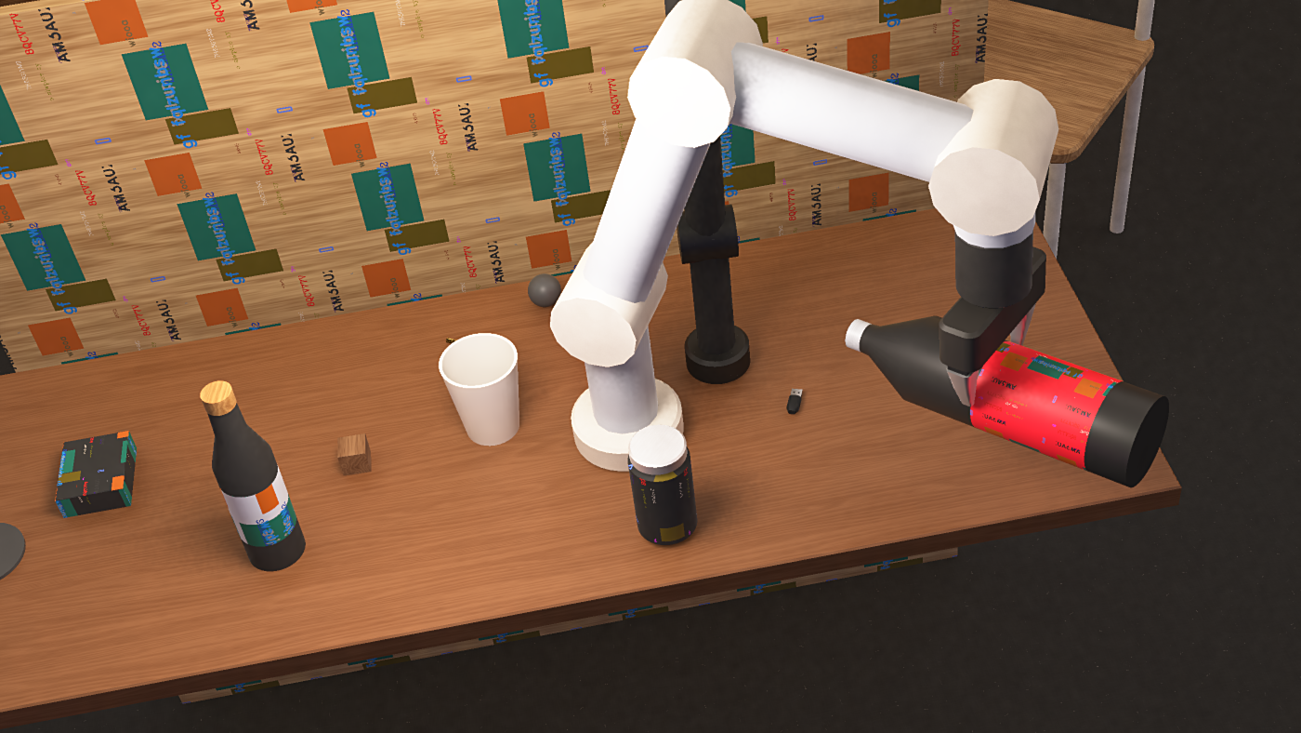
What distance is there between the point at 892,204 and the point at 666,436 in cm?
76.4

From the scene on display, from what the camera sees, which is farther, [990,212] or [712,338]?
[712,338]

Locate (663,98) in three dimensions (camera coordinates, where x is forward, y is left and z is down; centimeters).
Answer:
(138.0, -1.1, -22.7)

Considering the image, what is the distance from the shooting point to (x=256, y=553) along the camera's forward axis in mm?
1664

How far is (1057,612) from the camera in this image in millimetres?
2675

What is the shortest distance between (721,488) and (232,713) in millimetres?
1316

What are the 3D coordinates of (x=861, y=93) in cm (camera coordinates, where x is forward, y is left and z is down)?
(136.2, -17.6, -22.8)

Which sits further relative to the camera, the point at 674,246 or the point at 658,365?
the point at 674,246

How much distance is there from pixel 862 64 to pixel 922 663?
1.040 m

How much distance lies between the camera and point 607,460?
1.725m

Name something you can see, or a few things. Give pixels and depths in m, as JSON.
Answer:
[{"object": "plug", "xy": [795, 401], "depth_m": 1.774}, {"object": "bottle", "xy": [1026, 399], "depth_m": 1.486}]

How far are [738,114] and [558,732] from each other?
4.809 feet

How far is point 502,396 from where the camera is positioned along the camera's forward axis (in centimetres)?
172.9

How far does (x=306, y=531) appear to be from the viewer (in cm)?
171.7

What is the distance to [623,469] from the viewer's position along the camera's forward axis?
5.674ft

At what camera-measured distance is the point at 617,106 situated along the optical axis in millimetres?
2051

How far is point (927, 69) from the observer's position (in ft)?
6.855

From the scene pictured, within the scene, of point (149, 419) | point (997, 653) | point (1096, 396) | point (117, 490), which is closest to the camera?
point (1096, 396)
